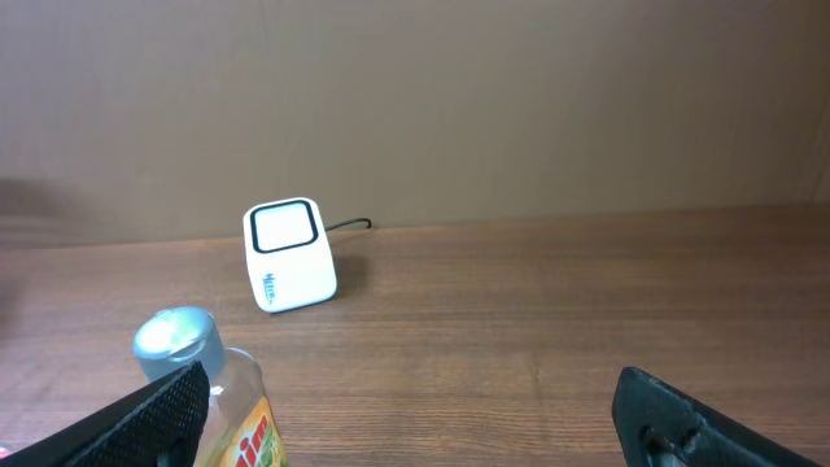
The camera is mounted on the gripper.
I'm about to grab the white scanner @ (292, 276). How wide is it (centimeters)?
9 centimeters

